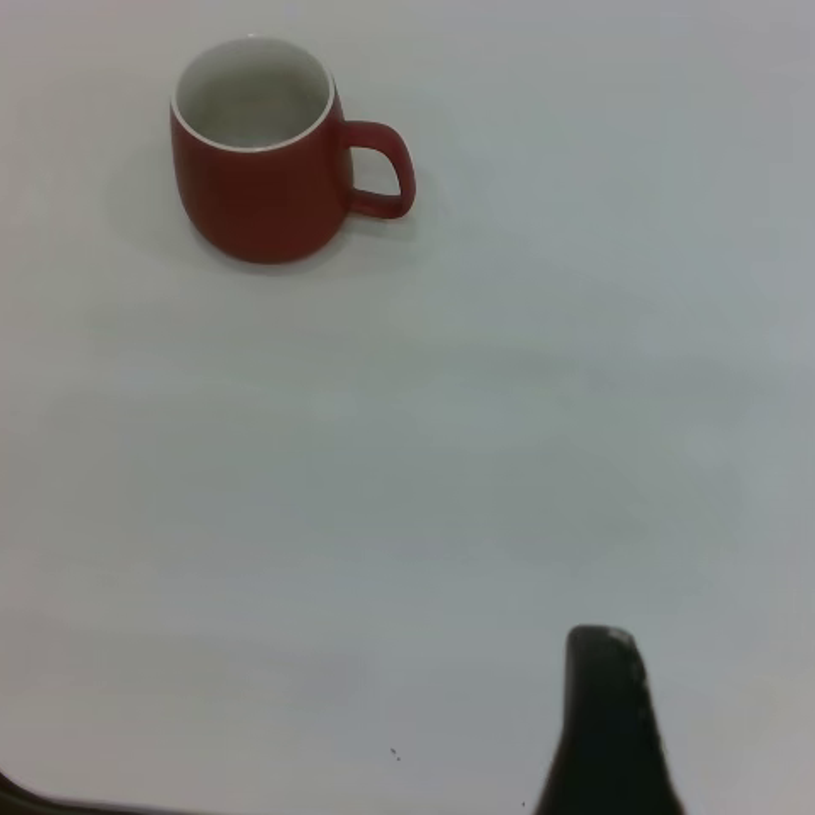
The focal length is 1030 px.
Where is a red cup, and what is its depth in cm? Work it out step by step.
Pixel: (282, 151)
Endpoints: (239, 40), (323, 246)
Apparent span = sqrt((323 - 239)^2 + (246 - 40)^2) = 222 px
Real span ≈ 11.3 cm
Depth = focal length * real span / apparent span = 1030 * 11.3 / 222 = 52.4 cm
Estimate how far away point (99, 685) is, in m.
0.461
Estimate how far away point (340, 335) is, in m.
0.549
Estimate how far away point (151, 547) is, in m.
0.491
